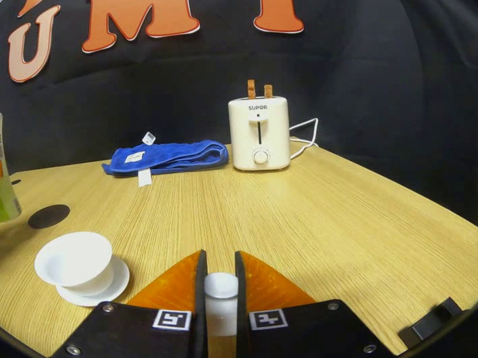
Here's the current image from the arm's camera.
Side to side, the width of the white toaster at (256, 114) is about 4.9 inches.
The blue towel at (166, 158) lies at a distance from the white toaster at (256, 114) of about 10.2 inches.
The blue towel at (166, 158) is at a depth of 21.2 inches.
